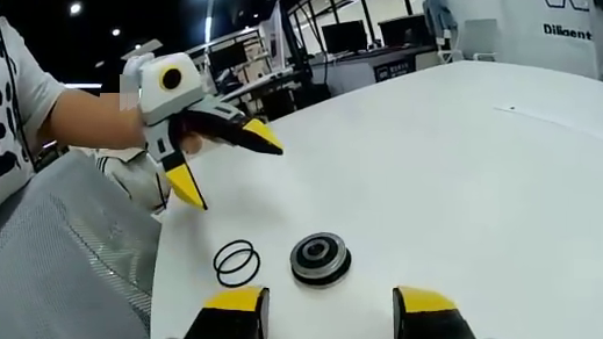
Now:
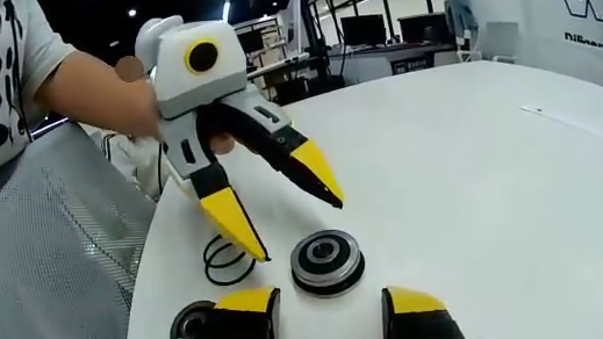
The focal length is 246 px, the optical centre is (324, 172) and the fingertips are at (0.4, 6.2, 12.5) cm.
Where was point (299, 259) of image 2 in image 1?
[297, 258]
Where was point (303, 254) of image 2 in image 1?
[300, 254]
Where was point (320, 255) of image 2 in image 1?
[313, 254]
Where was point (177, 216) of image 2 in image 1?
[185, 227]
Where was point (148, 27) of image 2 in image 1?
[131, 62]
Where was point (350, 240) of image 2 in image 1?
[337, 240]
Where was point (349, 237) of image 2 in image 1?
[336, 237]
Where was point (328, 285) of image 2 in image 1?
[321, 277]
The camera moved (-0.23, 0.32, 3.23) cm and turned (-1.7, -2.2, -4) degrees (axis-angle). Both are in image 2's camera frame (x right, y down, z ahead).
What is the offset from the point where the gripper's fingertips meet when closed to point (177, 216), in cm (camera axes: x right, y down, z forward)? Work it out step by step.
In image 1: (185, 227)
Lens distortion: too large to triangulate
Depth by eye ≈ 25.1 cm
Right of the camera ≈ -17.4 cm
Down from the camera ≈ 5.2 cm
Offset = (right, down, depth) − fingertips = (-17.4, 5.2, 25.1) − (0.4, 6.2, 12.5) = (-17.8, -1.0, 12.6) cm
Would closing now pinch that exact spot? no
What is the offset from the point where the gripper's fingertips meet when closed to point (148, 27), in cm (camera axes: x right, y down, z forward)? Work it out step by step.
In image 1: (131, 62)
Lens distortion: too large to triangulate
Depth by eye ≈ 13.1 cm
Right of the camera ≈ -14.0 cm
Down from the camera ≈ -11.6 cm
Offset = (right, down, depth) − fingertips = (-14.0, -11.6, 13.1) − (0.4, 6.2, 12.5) = (-14.4, -17.8, 0.6) cm
Would closing now pinch that exact spot? no
